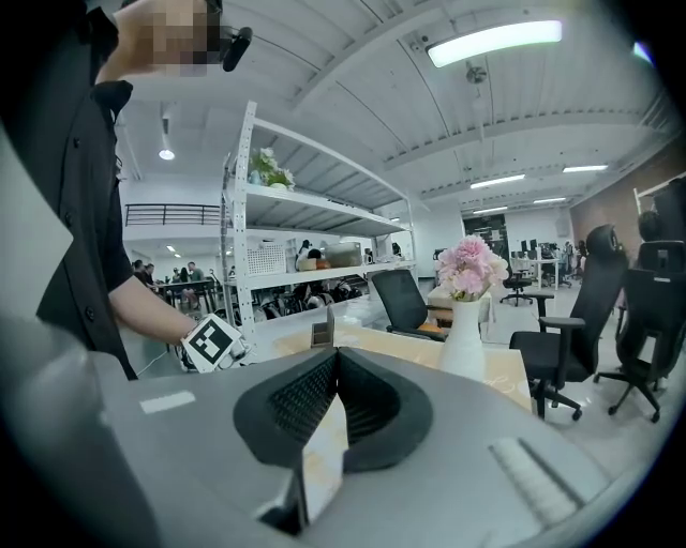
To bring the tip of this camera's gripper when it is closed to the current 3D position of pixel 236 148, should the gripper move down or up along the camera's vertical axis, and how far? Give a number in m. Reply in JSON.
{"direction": "up", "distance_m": 0.849}

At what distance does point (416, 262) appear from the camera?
1.998 meters

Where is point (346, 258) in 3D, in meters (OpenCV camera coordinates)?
(0.070, -0.092, 1.589)

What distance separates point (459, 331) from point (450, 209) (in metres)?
5.591

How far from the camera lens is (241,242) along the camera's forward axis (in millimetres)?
609

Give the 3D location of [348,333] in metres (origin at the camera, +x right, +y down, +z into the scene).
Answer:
(0.040, 0.283, 0.668)

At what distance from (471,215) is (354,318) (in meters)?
5.638

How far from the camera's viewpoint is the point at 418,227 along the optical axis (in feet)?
16.700

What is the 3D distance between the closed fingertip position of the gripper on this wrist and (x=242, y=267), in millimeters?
637

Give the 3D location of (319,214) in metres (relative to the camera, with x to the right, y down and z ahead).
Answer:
(-0.148, -0.402, 1.185)

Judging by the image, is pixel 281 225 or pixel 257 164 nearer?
pixel 257 164

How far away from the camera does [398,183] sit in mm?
3474

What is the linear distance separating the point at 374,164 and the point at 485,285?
3.158 meters

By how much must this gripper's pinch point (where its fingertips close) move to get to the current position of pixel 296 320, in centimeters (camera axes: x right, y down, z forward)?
(-33.9, 37.1, 113.5)

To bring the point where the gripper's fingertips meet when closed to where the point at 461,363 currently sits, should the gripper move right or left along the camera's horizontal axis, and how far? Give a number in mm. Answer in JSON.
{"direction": "right", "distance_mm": 232}

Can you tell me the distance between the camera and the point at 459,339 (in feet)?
0.817

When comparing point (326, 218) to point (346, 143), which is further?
point (346, 143)

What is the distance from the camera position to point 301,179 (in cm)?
135.6

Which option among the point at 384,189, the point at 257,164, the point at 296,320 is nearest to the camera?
the point at 257,164

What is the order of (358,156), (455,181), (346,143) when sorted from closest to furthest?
1. (346,143)
2. (358,156)
3. (455,181)

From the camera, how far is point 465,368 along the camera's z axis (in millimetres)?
225

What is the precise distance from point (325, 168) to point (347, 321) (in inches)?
48.82

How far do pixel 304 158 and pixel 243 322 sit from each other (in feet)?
3.773

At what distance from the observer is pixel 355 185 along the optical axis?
1576 mm

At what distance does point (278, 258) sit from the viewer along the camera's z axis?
106.5 centimetres

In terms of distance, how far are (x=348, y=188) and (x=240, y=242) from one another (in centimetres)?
137.8

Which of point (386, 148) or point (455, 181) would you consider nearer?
point (386, 148)
